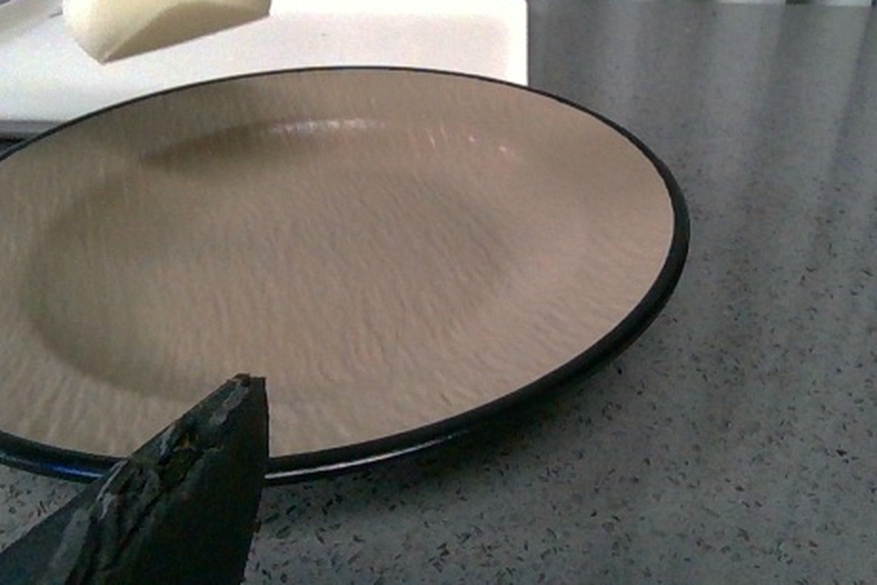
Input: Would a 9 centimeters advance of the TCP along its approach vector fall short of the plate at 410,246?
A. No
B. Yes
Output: B. Yes
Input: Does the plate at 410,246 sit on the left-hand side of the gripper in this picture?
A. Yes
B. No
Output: A. Yes
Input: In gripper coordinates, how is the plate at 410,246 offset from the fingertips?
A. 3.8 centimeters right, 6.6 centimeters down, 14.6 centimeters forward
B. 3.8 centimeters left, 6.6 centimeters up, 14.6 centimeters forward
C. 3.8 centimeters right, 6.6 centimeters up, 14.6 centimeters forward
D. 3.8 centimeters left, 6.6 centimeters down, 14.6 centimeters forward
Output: D. 3.8 centimeters left, 6.6 centimeters down, 14.6 centimeters forward
